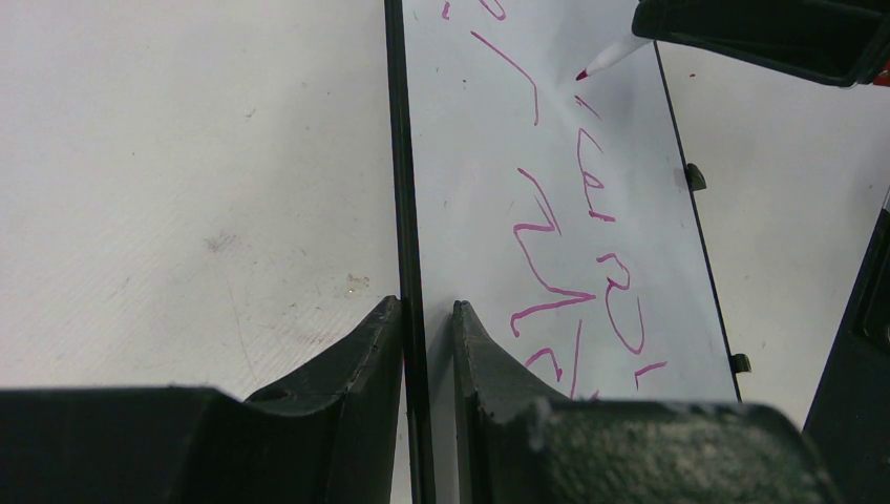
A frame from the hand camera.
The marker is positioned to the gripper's right.
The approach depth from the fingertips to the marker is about 4.7 inches.
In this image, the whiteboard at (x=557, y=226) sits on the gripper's right.
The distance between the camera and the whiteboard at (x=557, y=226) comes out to 8.0 inches.
